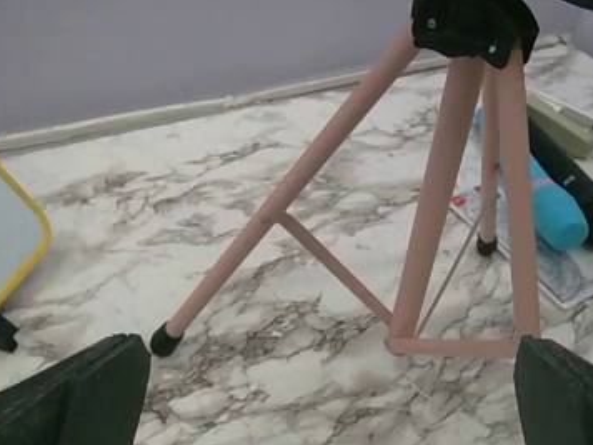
Tell the distance of the fingers tips to the tripod leg at pixel (x=403, y=50). Roughly is fine. Tell me briefly.
About 9 inches from the tripod leg at pixel (x=403, y=50).
